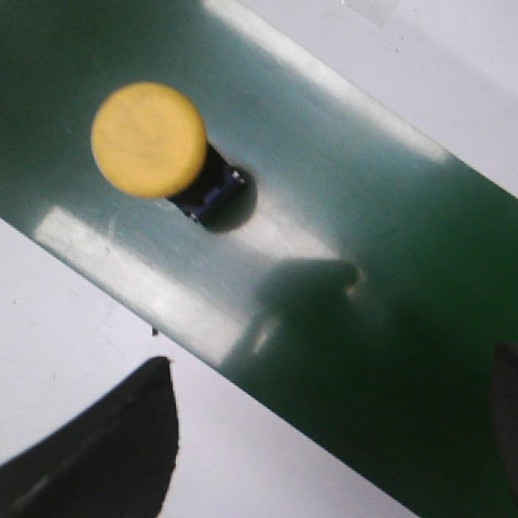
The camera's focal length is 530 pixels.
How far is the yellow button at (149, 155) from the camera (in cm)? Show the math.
Actual size ~ 3.8 cm
Endpoints: (149, 82), (149, 196)
Size in pixels = 196 - 82 = 114 px
Depth = focal length * actual size / size in pixels = 530 * 3.8 / 114 = 17.7 cm
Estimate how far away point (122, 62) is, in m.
0.256
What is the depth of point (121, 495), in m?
0.086
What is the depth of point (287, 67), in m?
0.256
